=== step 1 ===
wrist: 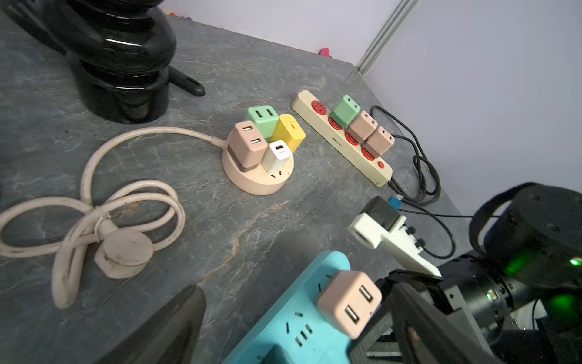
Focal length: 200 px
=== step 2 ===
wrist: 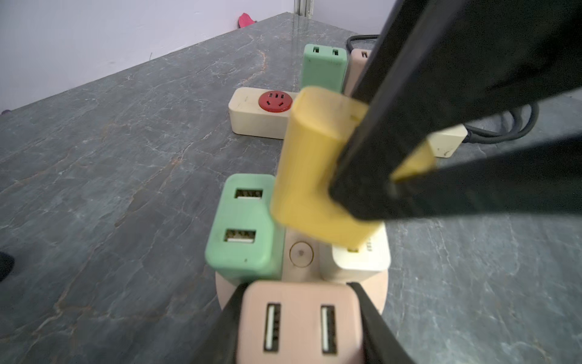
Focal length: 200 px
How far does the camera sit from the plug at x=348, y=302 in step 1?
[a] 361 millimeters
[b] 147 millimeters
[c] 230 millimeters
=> [b] 147 millimeters
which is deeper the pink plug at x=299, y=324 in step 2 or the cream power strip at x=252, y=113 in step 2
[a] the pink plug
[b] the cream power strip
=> [b] the cream power strip
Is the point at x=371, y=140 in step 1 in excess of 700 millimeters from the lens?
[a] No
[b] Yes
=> [a] No
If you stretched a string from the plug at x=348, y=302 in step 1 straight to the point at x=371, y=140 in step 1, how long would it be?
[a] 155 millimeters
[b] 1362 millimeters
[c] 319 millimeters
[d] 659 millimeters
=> [c] 319 millimeters
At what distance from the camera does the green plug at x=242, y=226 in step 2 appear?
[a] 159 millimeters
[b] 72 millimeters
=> [b] 72 millimeters
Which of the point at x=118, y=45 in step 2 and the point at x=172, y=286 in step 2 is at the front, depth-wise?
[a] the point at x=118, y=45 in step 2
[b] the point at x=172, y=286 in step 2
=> [b] the point at x=172, y=286 in step 2
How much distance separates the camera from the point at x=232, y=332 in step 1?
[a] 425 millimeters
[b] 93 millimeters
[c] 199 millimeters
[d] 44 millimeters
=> [c] 199 millimeters
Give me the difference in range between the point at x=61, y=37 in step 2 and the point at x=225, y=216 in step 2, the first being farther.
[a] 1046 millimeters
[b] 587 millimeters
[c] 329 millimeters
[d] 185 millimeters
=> [d] 185 millimeters
